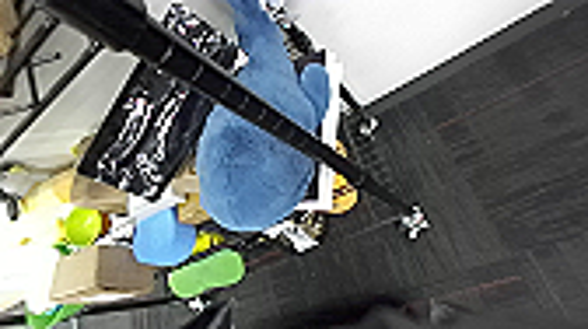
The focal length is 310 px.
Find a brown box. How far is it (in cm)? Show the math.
Location: (99, 274)
Edge pixels: (101, 246), (101, 299)
Size in the image = 299 - 246 = 53 px
Actual size ≈ 10.5 cm
Distance from the camera = focal length × actual size / size in the image = 310 × 10.5 / 53 = 61.4 cm
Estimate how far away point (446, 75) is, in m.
1.020
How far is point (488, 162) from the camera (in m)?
0.910
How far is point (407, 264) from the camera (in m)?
0.955
